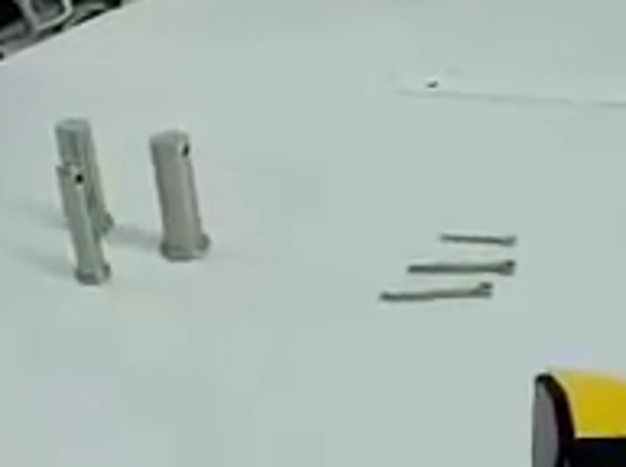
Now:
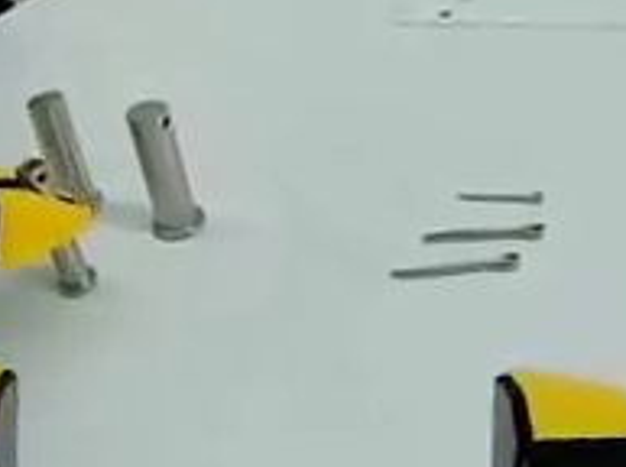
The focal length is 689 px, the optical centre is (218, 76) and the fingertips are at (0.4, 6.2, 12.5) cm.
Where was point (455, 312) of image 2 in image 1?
[436, 334]
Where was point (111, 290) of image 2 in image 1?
[118, 303]
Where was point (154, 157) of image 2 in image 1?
[170, 182]
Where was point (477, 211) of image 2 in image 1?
[457, 249]
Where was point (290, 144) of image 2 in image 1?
[288, 186]
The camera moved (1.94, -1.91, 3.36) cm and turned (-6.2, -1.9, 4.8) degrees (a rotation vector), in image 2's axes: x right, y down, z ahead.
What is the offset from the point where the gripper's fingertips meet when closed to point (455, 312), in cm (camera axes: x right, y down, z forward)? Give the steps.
Match in image 1: (436, 334)
Lens distortion: large, but it mostly cancels out here
Without the rotation = (436, 334) rotated by (6.2, 1.9, -4.8) degrees = (471, 235)
Disparity in y = 235 - 312 = -77 px
Pixels from centre = 235 - 76 = 159 px
Depth = (focal length * move down - pixels from centre * move ahead) / disparity = (689 * (-1.91) - 159 * 3.36) / (-77) = (-1315.99 - 534.24) / (-77) = -1850.23 / (-77) = 24.0 cm
Right of the camera ≈ 9.0 cm
Down from the camera ≈ 9.0 cm
Offset = (right, down, depth) - fingertips = (9.0, 9.0, 24.0) - (0.4, 6.2, 12.5) = (8.6, 2.8, 11.5) cm
Would closing now pinch that exact spot? no
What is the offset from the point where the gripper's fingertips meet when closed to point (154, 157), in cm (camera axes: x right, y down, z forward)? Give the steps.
Match in image 1: (170, 182)
Lens distortion: small
Without the rotation = (170, 182) rotated by (6.2, 1.9, -4.8) degrees = (199, 109)
Disparity in y = 109 - 157 = -48 px
Pixels from centre = 109 - 76 = 33 px
Depth = (focal length * move down - pixels from centre * move ahead) / disparity = (689 * (-1.91) - 33 * 3.36) / (-48) = (-1315.99 - 110.88) / (-48) = -1426.87 / (-48) = 29.7 cm
Right of the camera = (x - centre x) * depth / focal length = (154 - 218) * 29.7 / 689 = -2.8 cm
Down from the camera = (y - centre y) * depth / focal length = (157 - 76) * 29.7 / 689 = 3.5 cm
Offset = (right, down, depth) - fingertips = (-2.8, 3.5, 29.7) - (0.4, 6.2, 12.5) = (-3.2, -2.7, 17.2) cm
Would closing now pinch that exact spot? no
